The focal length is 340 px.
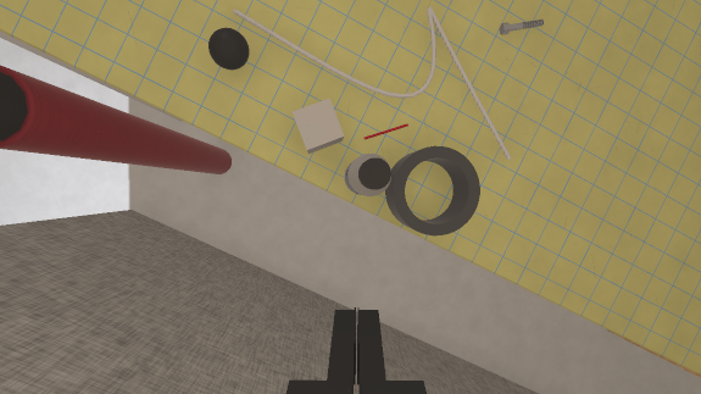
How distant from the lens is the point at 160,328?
61.3cm

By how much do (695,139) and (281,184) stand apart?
1.041 meters

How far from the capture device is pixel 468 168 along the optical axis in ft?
1.291

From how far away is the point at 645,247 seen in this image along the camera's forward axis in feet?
1.534

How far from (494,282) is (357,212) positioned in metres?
0.592

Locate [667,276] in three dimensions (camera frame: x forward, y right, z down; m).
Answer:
(0.472, 0.449, 0.112)

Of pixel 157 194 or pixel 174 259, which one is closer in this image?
pixel 174 259

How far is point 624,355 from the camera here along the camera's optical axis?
1346mm

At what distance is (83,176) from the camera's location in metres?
1.160

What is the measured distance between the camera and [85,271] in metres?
0.682

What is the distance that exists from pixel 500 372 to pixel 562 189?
113.8cm

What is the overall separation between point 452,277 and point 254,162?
0.842m

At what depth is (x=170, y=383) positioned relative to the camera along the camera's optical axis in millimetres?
497

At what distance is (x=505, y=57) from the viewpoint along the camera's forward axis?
0.443m

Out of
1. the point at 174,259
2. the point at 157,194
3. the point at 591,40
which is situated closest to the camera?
the point at 591,40

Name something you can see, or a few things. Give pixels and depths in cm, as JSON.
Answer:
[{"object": "ball", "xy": [228, 49], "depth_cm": 37.4}, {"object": "bottle", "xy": [368, 175], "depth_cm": 32.1}, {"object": "block", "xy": [318, 126], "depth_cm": 38.1}, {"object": "bolt", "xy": [508, 27], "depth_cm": 42.9}]

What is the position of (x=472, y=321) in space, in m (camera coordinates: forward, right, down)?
(1.288, 0.468, 0.478)

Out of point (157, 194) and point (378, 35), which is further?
point (157, 194)
